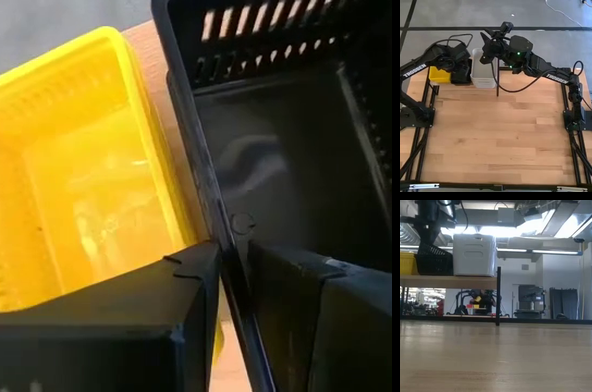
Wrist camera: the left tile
Q1. the yellow basket at <52, 185> or the black basket at <327, 164> closer to fingers
Reply in plain English.
A1. Looks like the black basket.

